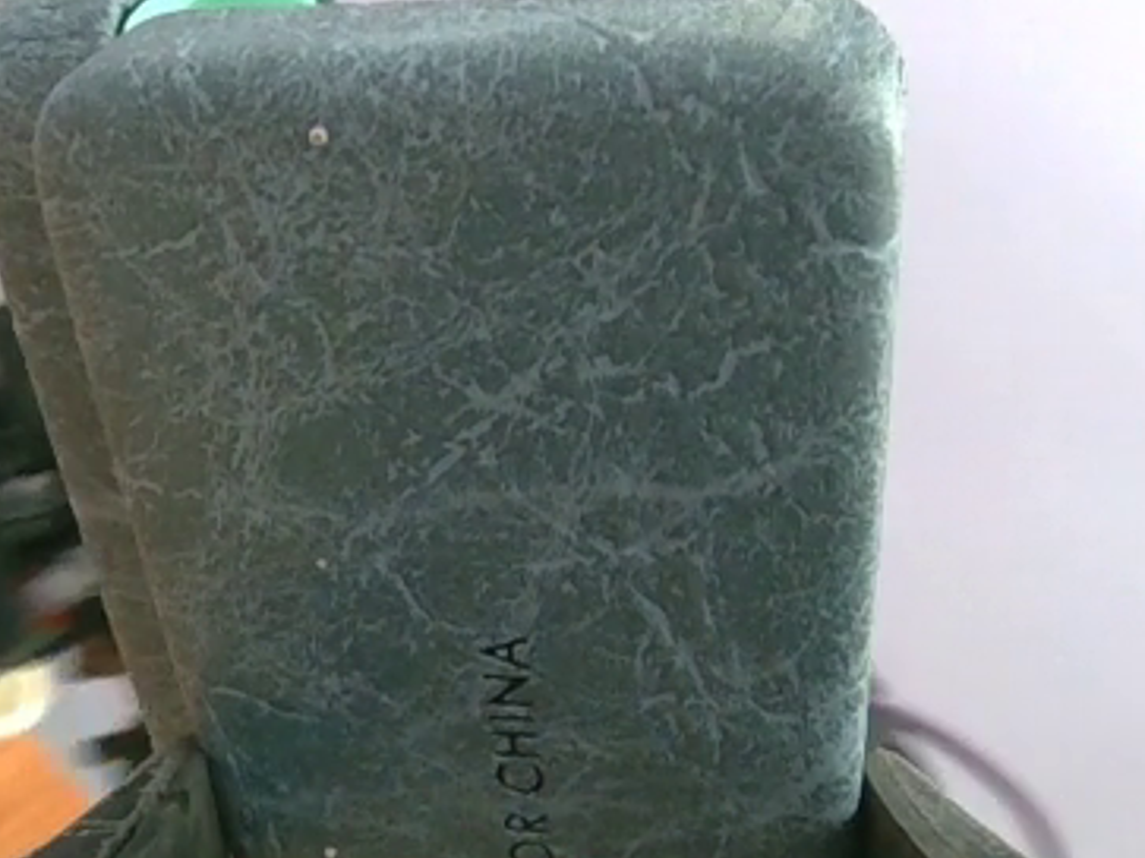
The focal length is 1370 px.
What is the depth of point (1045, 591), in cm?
78.3
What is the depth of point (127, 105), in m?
0.10
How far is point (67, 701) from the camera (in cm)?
85.4
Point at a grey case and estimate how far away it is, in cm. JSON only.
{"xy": [468, 235], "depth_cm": 9.7}
